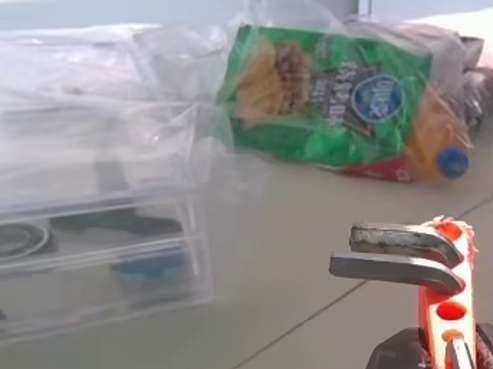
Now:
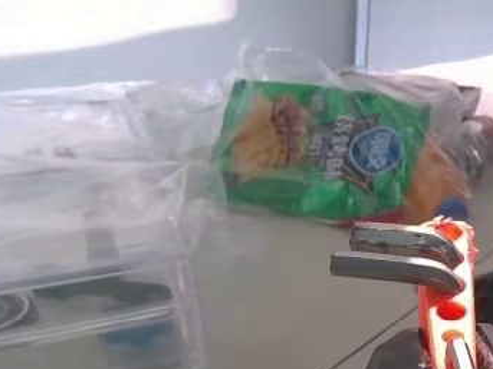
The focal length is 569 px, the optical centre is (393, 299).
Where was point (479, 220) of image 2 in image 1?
[479, 168]
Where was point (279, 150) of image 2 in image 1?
[283, 96]
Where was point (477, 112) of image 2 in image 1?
[479, 63]
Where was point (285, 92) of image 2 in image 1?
[289, 38]
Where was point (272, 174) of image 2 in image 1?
[276, 120]
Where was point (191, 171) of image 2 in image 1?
[200, 111]
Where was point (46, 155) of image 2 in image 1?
[57, 93]
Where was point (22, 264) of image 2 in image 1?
[42, 194]
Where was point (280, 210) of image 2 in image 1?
[284, 155]
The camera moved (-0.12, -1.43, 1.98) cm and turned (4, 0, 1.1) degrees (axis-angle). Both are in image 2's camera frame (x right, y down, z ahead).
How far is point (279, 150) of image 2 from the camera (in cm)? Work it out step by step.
Match in image 1: (283, 96)
Lens distortion: small
Corrected for the turn = (283, 96) rotated by (-4, 0, -1.1) degrees = (282, 142)
Disparity in y = 142 − 150 = -8 px, too small to triangulate
Depth by eye ≈ 53.6 cm
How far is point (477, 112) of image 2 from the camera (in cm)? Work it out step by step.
Match in image 1: (479, 63)
Lens distortion: small
Corrected for the turn = (479, 63) rotated by (-4, 0, -1.1) degrees = (473, 107)
Disparity in y = 107 − 112 = -5 px, too small to triangulate
Depth by eye ≈ 69.9 cm
